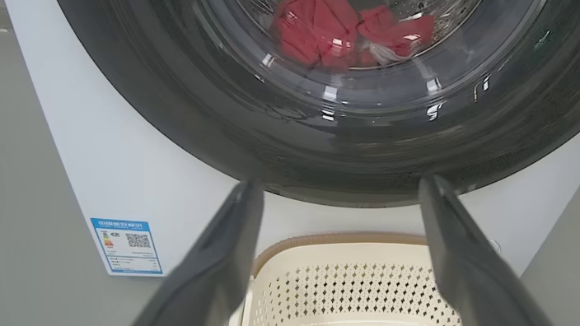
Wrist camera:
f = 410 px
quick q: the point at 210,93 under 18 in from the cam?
Yes
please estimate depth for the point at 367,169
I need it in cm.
Approx. 39.0 cm
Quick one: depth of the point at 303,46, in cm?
Approx. 41.7 cm
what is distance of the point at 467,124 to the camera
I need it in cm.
Approx. 34.9 cm
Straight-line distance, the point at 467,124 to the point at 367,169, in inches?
Approx. 4.1 in
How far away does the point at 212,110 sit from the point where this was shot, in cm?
Approx. 36.7 cm
